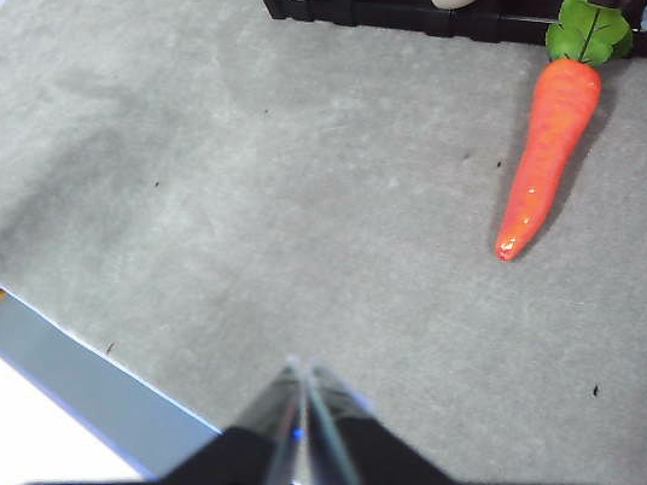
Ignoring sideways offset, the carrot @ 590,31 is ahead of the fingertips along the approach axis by 26.6 centimetres.
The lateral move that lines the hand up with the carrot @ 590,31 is 18.4 centimetres to the right.
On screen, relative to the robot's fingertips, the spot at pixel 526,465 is lower.
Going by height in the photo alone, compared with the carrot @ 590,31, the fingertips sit lower.
